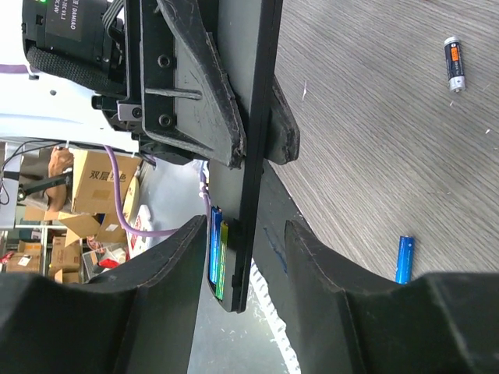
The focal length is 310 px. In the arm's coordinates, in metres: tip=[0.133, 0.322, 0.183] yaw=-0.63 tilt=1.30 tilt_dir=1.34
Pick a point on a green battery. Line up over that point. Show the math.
Green battery: pixel (224, 229)
Spot straight below the gripper: (244, 223)
Gap right in the picture ≈ -0.001 m
Gap up in the picture ≈ -0.003 m
Picture right, in the arm's axes = (cos(yaw), sin(yaw)) = (cos(-0.63), sin(-0.63)) = (0.808, -0.589)
Picture up, in the arm's axes = (-sin(yaw), cos(yaw)) = (0.589, 0.808)
Move = gap right × picture right + gap up × picture up = -0.001 × (0.808, -0.589) + (-0.003) × (0.589, 0.808) = (-0.003, -0.002) m
Target = tip + move = (0.133, 0.322) + (-0.003, -0.002) = (0.130, 0.320) m
Length of the move = √((-0.003)² + (-0.002)²) = 0.004 m
Lined up to begin with (within 0.02 m)? 0.004 < 0.02, so yes
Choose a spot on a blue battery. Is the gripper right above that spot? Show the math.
Blue battery: pixel (406, 245)
Spot straight below the gripper: (244, 223)
Gap right in the picture ≈ -0.004 m
Gap up in the picture ≈ -0.007 m
Picture right, in the arm's axes = (cos(yaw), sin(yaw)) = (cos(-0.63), sin(-0.63)) = (0.808, -0.589)
Picture up, in the arm's axes = (-sin(yaw), cos(yaw)) = (0.589, 0.808)
Move = gap right × picture right + gap up × picture up = -0.004 × (0.808, -0.589) + (-0.007) × (0.589, 0.808) = (-0.007, -0.003) m
Target = tip + move = (0.133, 0.322) + (-0.007, -0.003) = (0.126, 0.319) m
Length of the move = √((-0.007)² + (-0.003)²) = 0.008 m
Lined up (within 0.02 m)? 0.008 < 0.02, so yes
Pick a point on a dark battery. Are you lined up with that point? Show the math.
Dark battery: pixel (451, 44)
Spot straight below the gripper: (244, 223)
Gap right in the picture ≈ 0.050 m
Gap up in the picture ≈ 0.140 m
Picture right, in the arm's axes = (cos(yaw), sin(yaw)) = (cos(-0.63), sin(-0.63)) = (0.808, -0.589)
Picture up, in the arm's axes = (-sin(yaw), cos(yaw)) = (0.589, 0.808)
Move = gap right × picture right + gap up × picture up = 0.050 × (0.808, -0.589) + 0.140 × (0.589, 0.808) = (0.123, 0.084) m
Target = tip + move = (0.133, 0.322) + (0.123, 0.084) = (0.256, 0.406) m
Length of the move = √(0.123² + 0.084²) = 0.149 m
Lined up (within 0.02 m)? 0.149 ≥ 0.02, so no
